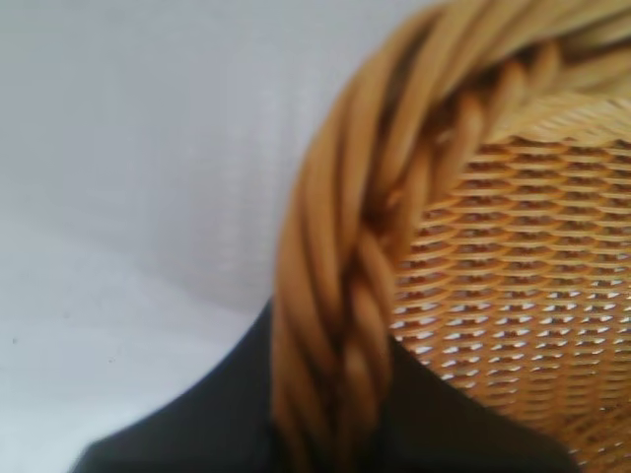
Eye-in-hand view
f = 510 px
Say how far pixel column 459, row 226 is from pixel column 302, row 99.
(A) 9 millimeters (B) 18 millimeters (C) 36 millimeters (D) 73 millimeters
(D) 73 millimeters
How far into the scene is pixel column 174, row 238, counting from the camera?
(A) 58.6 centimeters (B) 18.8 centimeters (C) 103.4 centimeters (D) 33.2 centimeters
(B) 18.8 centimeters
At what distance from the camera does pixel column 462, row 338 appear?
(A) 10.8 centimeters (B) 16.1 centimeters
(B) 16.1 centimeters
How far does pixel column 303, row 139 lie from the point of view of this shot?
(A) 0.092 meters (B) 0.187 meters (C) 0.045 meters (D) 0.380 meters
(B) 0.187 meters
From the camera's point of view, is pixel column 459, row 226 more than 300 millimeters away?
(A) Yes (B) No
(B) No
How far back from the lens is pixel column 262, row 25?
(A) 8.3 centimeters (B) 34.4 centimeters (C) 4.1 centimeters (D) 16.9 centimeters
(D) 16.9 centimeters
